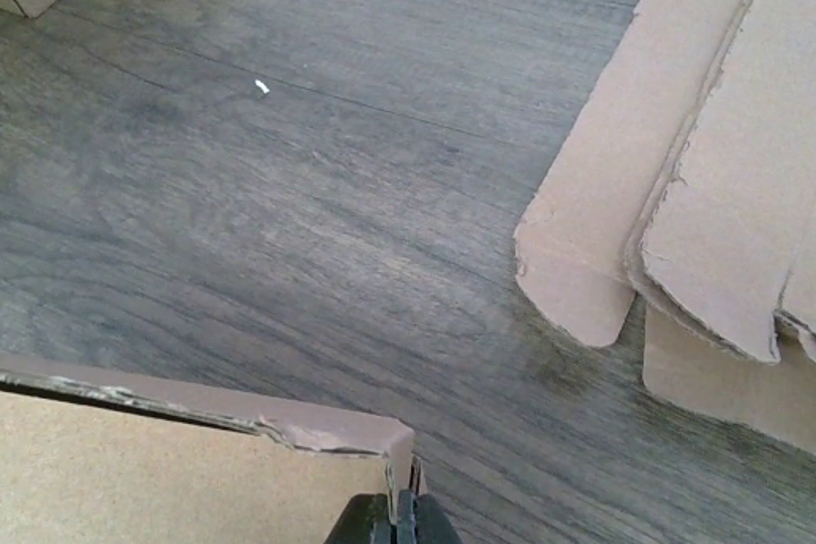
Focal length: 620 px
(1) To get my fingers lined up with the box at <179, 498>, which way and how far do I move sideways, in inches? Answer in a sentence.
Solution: With respect to the gripper tips, the lateral displacement of the box at <179, 498> is 1.4in left.
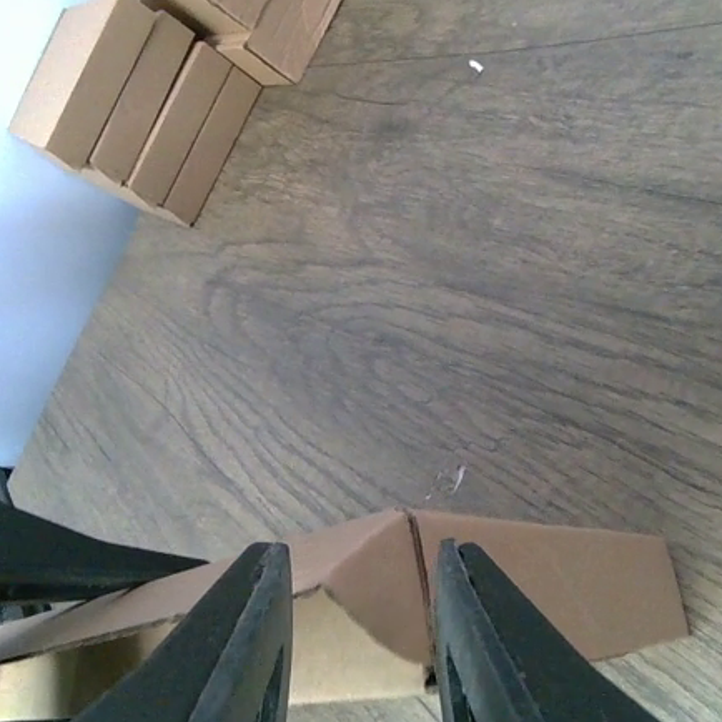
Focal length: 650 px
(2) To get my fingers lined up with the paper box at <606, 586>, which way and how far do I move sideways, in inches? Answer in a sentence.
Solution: With respect to the gripper tips, the lateral displacement of the paper box at <606, 586> is 2.5in right.
